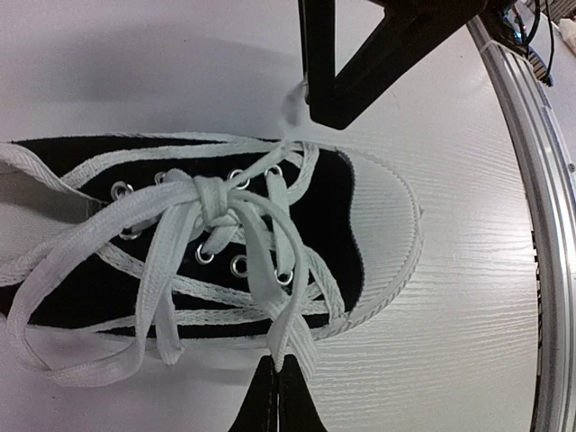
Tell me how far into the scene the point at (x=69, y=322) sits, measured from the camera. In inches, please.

3.3 in

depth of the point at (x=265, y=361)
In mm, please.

85 mm

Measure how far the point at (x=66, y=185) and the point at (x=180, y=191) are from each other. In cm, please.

4.0 cm

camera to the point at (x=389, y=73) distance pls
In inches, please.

3.8 in

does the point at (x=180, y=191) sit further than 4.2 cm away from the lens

yes

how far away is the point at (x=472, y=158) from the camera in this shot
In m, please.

0.219 m

